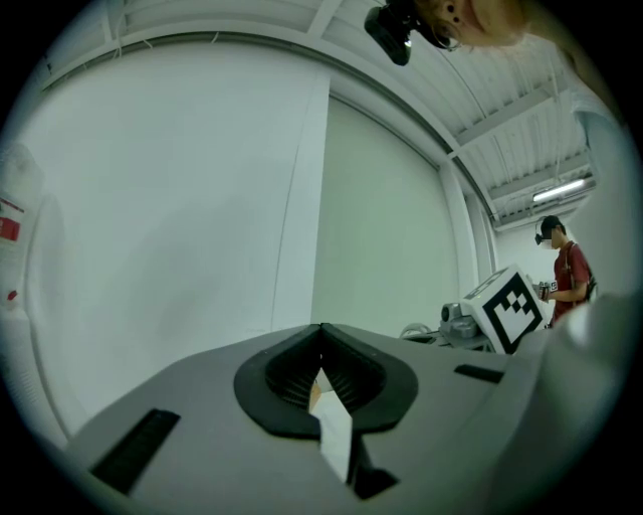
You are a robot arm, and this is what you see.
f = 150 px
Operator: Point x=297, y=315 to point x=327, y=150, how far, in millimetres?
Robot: 763
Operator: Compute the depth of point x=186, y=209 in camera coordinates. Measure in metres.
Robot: 0.275
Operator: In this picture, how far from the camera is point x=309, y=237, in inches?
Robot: 15.4
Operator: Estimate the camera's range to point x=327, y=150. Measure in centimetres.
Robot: 68.2
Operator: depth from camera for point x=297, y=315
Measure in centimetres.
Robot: 34.2
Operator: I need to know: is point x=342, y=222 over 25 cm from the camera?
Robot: Yes.
